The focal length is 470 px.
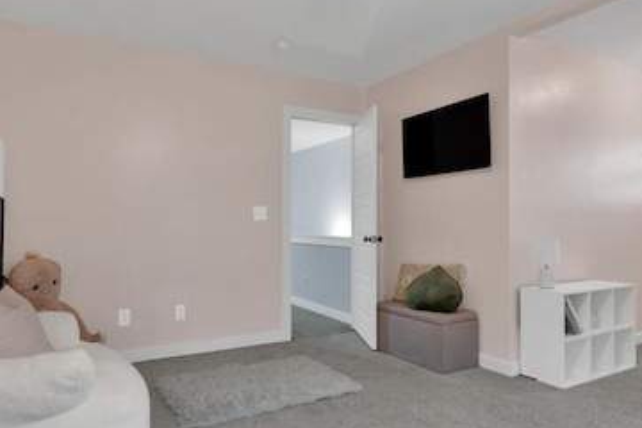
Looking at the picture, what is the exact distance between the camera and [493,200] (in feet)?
11.5

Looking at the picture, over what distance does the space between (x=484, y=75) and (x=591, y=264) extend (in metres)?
1.81

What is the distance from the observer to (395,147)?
451 centimetres

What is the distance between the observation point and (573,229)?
12.5 feet

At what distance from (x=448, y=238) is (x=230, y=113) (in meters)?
2.12

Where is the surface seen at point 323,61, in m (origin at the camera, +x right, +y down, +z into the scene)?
(0.02, -1.30, 4.07)

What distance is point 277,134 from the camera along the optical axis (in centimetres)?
430

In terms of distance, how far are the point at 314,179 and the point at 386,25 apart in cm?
361

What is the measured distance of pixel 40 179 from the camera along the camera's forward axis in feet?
10.8

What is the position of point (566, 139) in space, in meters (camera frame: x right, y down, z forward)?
(1.92, -0.58, 3.76)

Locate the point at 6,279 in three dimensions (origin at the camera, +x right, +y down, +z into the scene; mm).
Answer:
(-2064, 426, 3066)

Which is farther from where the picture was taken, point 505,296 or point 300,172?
point 300,172

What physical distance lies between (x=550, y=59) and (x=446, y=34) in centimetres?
83

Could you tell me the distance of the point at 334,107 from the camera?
4.65m

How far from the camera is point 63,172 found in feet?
11.1

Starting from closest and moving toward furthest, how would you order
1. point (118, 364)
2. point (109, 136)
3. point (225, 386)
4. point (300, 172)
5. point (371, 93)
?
1. point (118, 364)
2. point (225, 386)
3. point (109, 136)
4. point (371, 93)
5. point (300, 172)

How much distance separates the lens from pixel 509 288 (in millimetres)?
3365

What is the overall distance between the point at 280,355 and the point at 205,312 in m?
0.72

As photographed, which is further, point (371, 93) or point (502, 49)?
point (371, 93)

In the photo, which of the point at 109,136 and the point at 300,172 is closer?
the point at 109,136

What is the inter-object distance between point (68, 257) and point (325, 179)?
3852 mm

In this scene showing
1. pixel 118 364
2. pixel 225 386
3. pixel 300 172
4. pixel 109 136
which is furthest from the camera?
pixel 300 172

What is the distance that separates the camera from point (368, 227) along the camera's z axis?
416cm
